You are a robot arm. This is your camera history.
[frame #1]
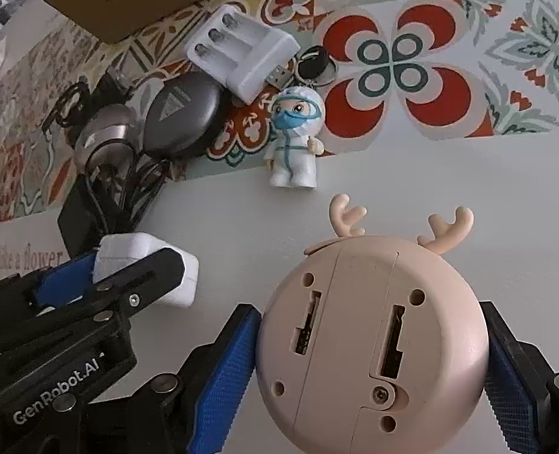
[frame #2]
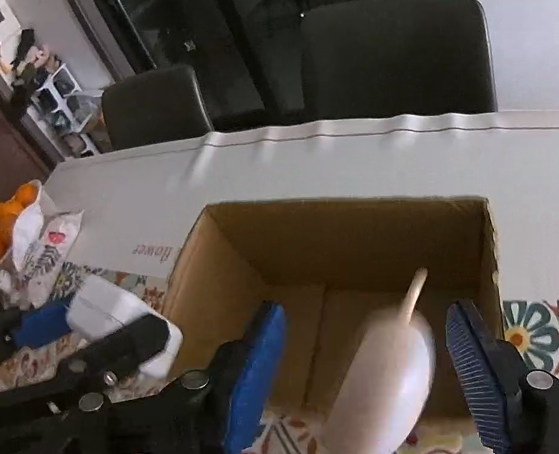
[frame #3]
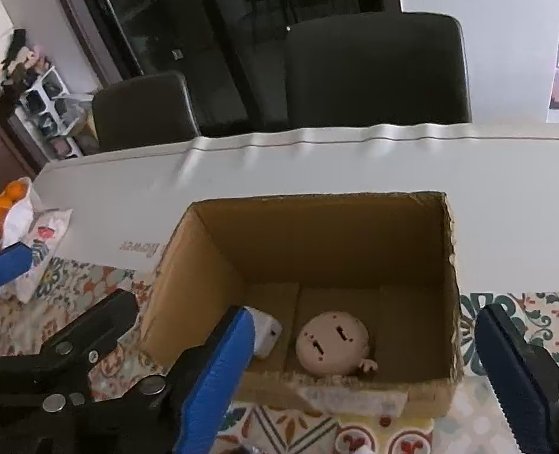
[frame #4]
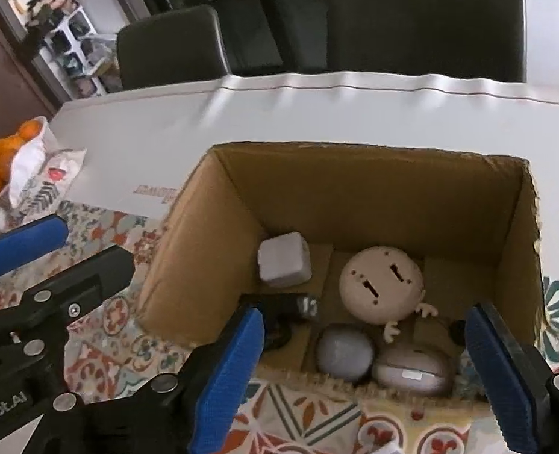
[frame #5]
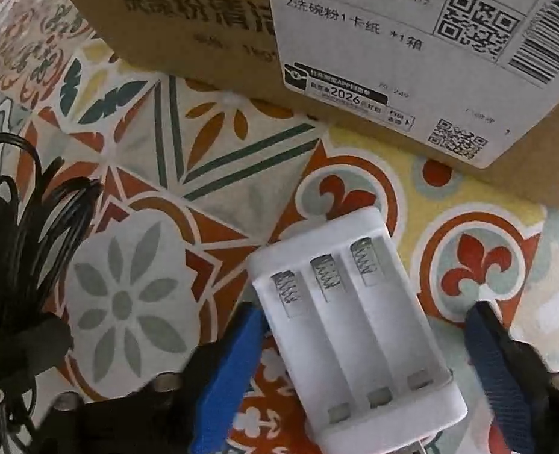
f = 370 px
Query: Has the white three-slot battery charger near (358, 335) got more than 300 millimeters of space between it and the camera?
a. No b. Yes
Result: a.
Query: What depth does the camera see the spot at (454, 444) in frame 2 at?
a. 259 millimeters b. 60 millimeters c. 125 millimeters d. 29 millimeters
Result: a.
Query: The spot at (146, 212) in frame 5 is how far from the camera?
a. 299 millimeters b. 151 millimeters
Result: b.
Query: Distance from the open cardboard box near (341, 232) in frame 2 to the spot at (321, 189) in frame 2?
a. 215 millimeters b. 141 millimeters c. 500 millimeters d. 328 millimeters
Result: a.
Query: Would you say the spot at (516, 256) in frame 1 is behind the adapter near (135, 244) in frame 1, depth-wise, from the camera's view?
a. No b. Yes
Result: a.
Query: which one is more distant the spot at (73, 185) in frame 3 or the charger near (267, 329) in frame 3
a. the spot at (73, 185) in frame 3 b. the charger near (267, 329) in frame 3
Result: a.
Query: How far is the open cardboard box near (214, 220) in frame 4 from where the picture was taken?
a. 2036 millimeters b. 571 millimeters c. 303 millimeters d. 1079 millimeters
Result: c.
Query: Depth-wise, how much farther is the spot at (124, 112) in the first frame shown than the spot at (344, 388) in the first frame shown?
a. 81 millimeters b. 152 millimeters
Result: b.
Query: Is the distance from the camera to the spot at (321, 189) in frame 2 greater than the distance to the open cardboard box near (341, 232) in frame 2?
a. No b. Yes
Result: b.
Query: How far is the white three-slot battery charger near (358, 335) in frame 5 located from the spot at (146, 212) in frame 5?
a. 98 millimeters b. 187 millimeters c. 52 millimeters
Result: a.
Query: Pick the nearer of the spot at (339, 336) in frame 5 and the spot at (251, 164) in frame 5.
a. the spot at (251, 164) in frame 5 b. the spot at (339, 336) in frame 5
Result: b.
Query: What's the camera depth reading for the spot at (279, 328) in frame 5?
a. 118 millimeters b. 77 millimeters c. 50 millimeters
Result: a.
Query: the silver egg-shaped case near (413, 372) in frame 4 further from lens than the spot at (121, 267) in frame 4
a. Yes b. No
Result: a.
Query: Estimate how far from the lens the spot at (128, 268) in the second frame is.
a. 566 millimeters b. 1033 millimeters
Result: a.
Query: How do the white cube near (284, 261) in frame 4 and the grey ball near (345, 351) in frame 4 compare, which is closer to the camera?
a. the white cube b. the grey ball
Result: b.
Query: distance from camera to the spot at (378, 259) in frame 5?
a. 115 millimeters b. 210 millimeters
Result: a.
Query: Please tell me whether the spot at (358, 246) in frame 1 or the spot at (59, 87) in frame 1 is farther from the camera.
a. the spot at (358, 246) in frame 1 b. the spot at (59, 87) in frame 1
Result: b.
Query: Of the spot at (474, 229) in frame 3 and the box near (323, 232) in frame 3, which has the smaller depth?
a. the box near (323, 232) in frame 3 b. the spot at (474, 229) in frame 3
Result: a.
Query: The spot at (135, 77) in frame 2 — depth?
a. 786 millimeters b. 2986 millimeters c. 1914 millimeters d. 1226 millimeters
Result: a.
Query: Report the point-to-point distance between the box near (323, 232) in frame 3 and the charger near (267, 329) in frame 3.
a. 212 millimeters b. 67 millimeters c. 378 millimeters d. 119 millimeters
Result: d.
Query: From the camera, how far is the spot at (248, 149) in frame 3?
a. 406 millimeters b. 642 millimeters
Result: b.
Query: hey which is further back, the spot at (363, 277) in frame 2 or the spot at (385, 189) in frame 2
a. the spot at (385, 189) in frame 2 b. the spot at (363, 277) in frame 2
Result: a.
